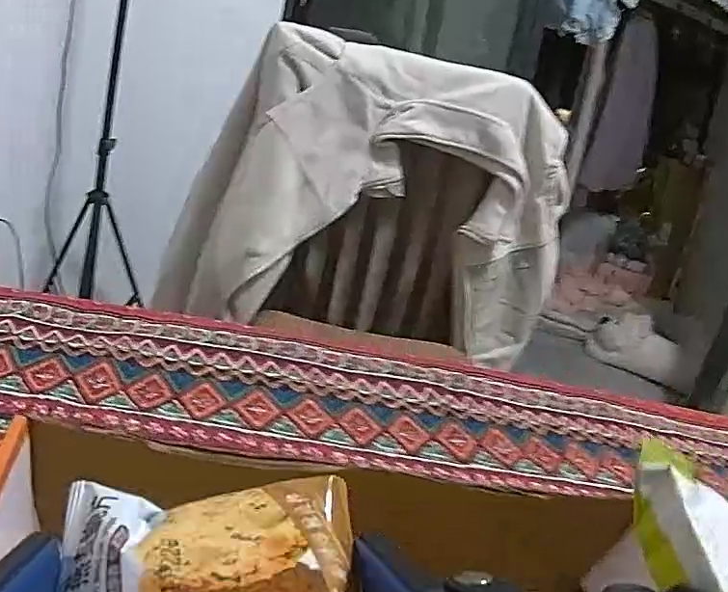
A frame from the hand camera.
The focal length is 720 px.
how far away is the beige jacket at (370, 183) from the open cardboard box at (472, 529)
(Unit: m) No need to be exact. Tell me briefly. 0.80 m
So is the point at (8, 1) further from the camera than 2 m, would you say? no
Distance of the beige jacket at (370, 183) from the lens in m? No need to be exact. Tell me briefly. The beige jacket at (370, 183) sits about 1.10 m away.
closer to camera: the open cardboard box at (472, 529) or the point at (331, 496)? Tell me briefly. The point at (331, 496) is closer.
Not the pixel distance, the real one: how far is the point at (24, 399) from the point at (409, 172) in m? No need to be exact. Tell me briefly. Around 0.81 m, point to point.
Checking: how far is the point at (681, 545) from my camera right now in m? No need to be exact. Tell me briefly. Approximately 0.19 m.
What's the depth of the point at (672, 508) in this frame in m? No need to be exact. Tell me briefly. Its depth is about 0.20 m.
